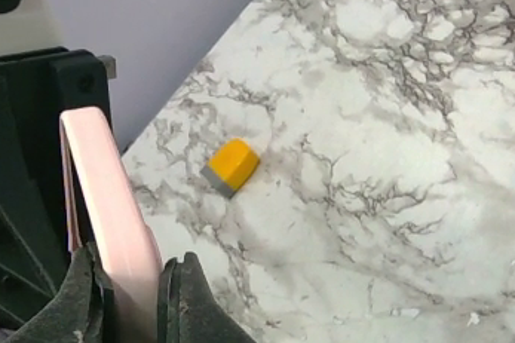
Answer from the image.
- teleop here, will the small yellow block at (x=235, y=162) fit between the pads at 2 cm open?
- No.
- Guess how far the phone is from the lens.
- Somewhere near 12.6 cm.
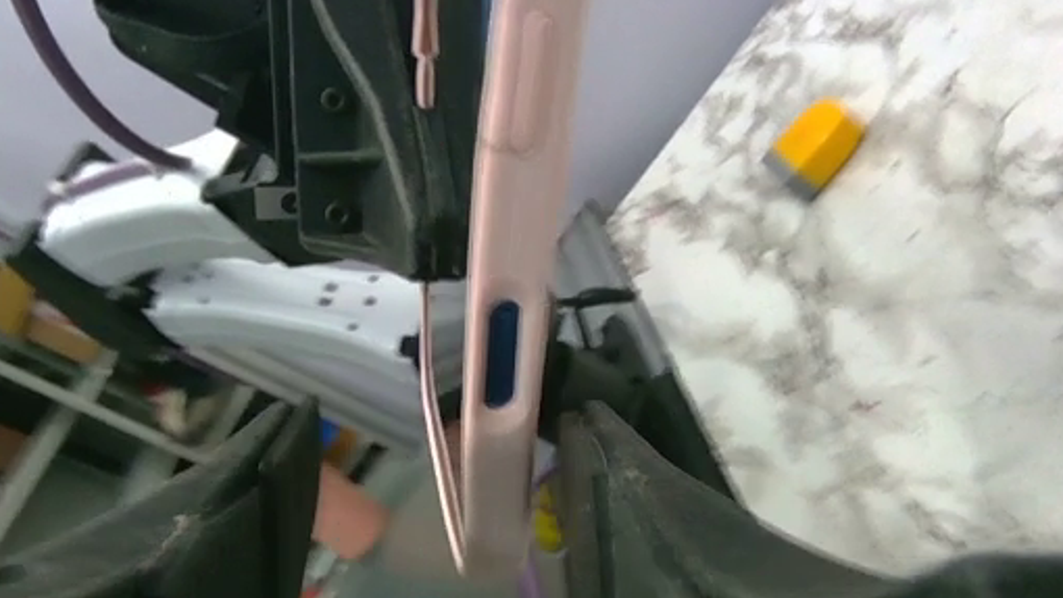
- Guess how far the small yellow block at (x=818, y=142) is from the lens.
- Somewhere near 45.3 cm.
